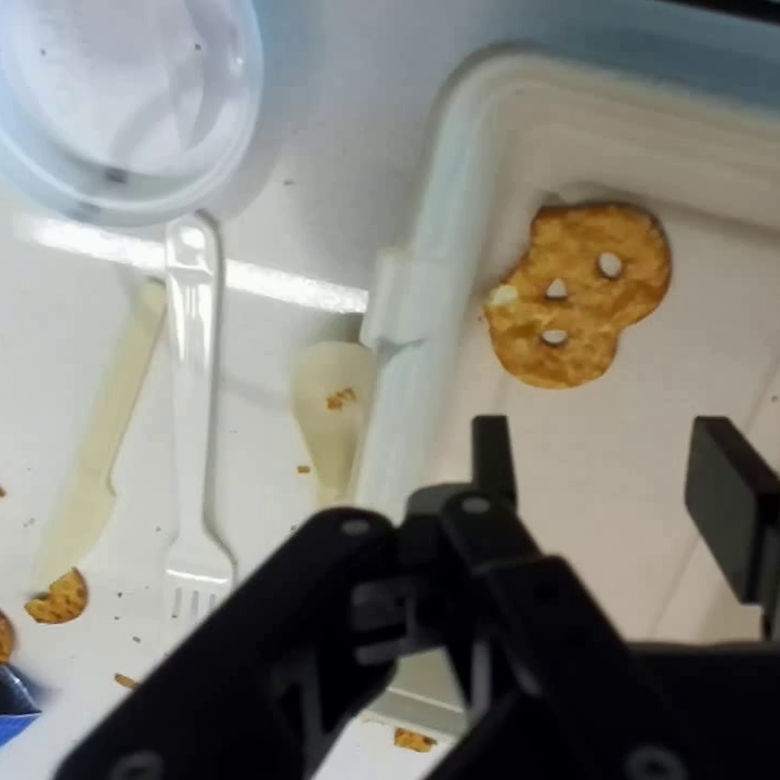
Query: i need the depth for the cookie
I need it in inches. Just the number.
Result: 9.2
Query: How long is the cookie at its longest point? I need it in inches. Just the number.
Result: 2.4
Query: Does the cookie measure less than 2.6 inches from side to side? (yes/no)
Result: yes
